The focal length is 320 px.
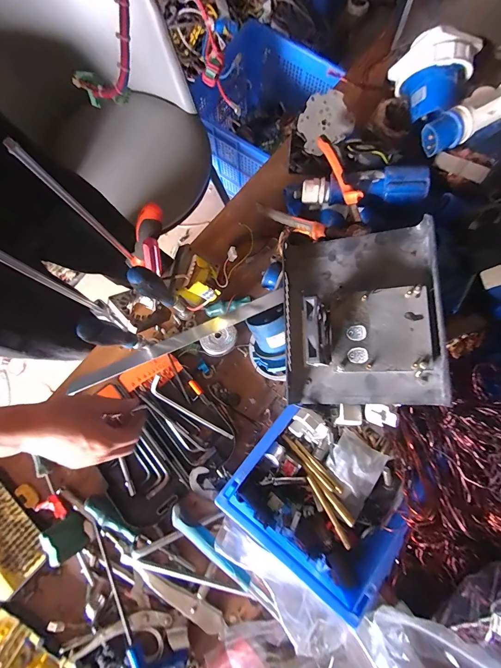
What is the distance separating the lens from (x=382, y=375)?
1.317 ft

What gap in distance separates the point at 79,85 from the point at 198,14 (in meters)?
1.442

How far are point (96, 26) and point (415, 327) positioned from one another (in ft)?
3.391

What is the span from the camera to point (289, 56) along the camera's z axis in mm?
1113

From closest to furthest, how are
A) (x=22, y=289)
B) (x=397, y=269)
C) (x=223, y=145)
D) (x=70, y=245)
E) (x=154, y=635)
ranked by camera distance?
(x=397, y=269), (x=154, y=635), (x=22, y=289), (x=70, y=245), (x=223, y=145)

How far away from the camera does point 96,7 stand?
75.9 cm

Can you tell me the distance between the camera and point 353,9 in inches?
59.10

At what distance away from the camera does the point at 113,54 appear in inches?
32.17

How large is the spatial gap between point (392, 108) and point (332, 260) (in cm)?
35.6

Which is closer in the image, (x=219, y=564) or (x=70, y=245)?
(x=219, y=564)

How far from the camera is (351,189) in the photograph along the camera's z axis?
0.476 meters

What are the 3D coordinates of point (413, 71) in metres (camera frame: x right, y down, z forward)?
(0.263, -0.425, 0.509)

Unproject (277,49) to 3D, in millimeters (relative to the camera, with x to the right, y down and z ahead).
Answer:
(96, -1006, 1114)

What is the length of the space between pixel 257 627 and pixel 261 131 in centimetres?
145.1

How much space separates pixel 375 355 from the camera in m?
0.375

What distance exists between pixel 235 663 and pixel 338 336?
463mm

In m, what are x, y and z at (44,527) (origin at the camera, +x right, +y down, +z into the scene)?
(-0.313, 0.295, 0.479)

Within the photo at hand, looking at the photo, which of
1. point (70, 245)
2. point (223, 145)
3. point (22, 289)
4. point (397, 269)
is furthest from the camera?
point (223, 145)

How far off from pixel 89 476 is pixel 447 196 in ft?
2.293

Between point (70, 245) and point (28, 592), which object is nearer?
point (28, 592)

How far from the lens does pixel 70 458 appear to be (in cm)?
35.7

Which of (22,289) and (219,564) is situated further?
(22,289)

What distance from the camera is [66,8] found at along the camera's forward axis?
29.53 inches
